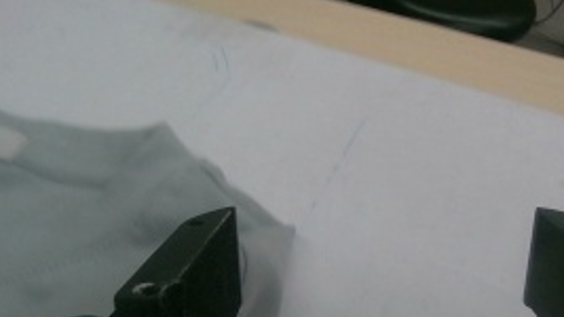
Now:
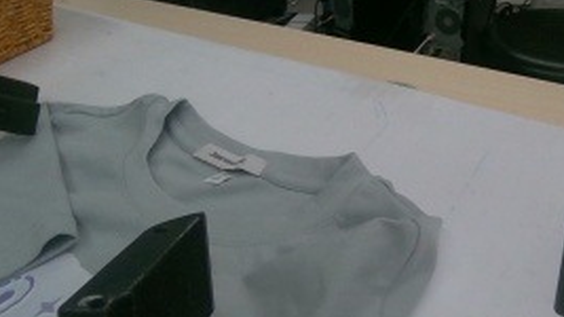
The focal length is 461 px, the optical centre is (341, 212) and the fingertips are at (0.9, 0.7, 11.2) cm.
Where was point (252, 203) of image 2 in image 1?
out of view
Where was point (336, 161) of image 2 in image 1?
[138, 136]
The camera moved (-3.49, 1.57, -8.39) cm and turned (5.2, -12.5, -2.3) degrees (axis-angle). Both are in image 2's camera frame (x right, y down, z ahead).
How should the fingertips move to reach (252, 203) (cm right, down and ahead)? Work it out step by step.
In image 1: out of view, so can't triangulate
Depth ≈ 27.6 cm
Right of the camera = (x − centre x) × depth / focal length = (252 − 341) × 27.6 / 461 = -5.3 cm
Down from the camera = (y − centre y) × depth / focal length = (203 − 212) × 27.6 / 461 = -0.5 cm
Offset = (right, down, depth) − fingertips = (-5.3, -0.5, 27.6) − (0.9, 0.7, 11.2) = (-6.2, -1.2, 16.4) cm
Is that point where the fingertips would close? no
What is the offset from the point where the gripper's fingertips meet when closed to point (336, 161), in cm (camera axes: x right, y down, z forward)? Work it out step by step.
In image 1: (138, 136)
Lens distortion: small
With the camera's turn undone = (138, 136) rotated by (-5.2, 12.5, 2.3) degrees = (253, 177)
Shift in x = 253 − 336 = -83 px
Pixels from centre = 253 − 341 = -88 px
Depth = (focal length × move right − pixels from centre × move ahead) / shift = (461 × (-3.49) − (-88) × (-8.39)) / (-83) = (-1608.89 − 738.32) / (-83) = -2347.21 / (-83) = 28.3 cm
Right of the camera = (x − centre x) × depth / focal length = (336 − 341) × 28.3 / 461 = -0.3 cm
Down from the camera = (y − centre y) × depth / focal length = (161 − 212) × 28.3 / 461 = -3.1 cm
Offset = (right, down, depth) − fingertips = (-0.3, -3.1, 28.3) − (0.9, 0.7, 11.2) = (-1.2, -3.8, 17.1) cm
Is that point where the fingertips would close? no
